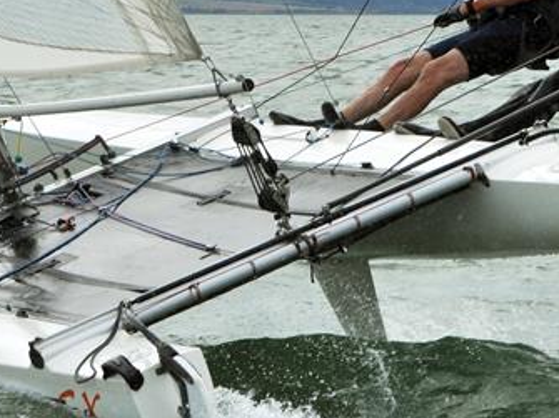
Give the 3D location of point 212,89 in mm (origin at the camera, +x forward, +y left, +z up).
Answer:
(11007, 234, 422)

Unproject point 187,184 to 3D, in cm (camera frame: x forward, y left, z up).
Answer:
(1299, 38, 10)

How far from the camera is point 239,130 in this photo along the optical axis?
414 inches

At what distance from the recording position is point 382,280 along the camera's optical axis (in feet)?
48.8

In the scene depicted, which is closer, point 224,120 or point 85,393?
point 85,393

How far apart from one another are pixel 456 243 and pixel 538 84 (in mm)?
1194

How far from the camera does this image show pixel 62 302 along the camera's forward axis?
36.0 feet

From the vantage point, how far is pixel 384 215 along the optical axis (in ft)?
33.2

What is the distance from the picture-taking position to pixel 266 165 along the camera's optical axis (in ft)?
35.0

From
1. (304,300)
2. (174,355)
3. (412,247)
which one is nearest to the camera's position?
(174,355)

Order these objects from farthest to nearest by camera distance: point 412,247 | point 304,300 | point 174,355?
point 304,300 > point 412,247 > point 174,355

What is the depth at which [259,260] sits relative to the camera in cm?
982

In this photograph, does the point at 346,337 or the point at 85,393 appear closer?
the point at 85,393

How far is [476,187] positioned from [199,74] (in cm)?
3406

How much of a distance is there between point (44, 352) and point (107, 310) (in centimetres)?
66

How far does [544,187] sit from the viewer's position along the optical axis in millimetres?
10278

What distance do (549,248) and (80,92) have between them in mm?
23967

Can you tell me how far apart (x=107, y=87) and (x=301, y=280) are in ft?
72.1

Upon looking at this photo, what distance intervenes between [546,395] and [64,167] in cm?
472

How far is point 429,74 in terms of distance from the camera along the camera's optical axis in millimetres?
12274

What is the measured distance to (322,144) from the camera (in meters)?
12.6

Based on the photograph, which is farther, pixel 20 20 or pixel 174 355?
pixel 20 20

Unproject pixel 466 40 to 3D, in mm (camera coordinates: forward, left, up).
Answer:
(12377, -736, 664)
